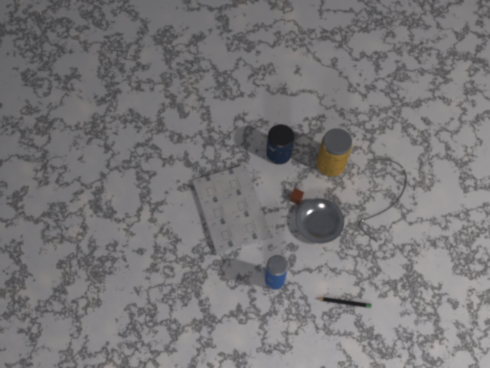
is the spot at [231, 74] more distant from the lens than the jar seen at [334, 152]
Answer yes or no. Answer: Yes.
Compute the depth of the marker seen at [345, 302] in camera coordinates. Give it in meters. Answer: 1.57m or so.
distance camera the spot at [86, 167]
Give it in meters. Answer: 1.74m or so.
quick q: the can seen at [276, 271] under 3m from the cam? Answer yes or no. Answer: Yes.
how far apart the spot at [288, 155] and the marker seen at [345, 302]
Give it in meters. Answer: Around 0.44m.
